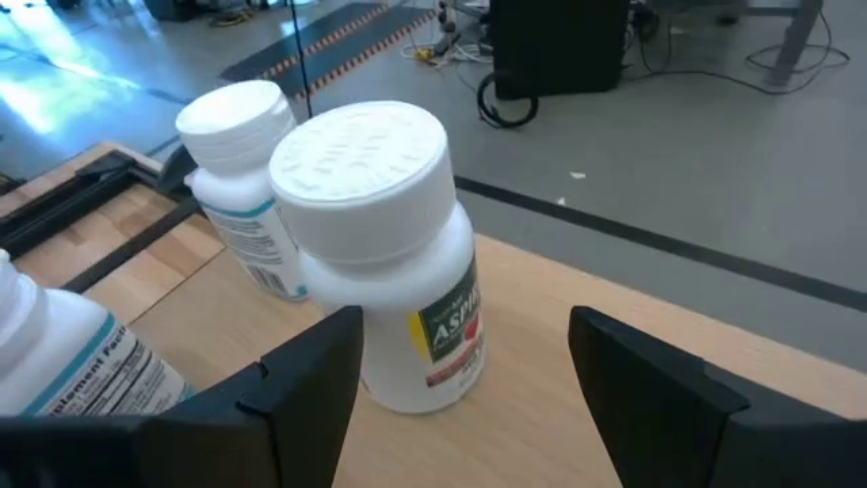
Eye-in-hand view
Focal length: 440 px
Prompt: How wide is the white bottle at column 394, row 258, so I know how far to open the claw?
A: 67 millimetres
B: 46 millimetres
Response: B

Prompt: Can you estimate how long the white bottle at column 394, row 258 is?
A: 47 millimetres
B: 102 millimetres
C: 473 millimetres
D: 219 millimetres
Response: B

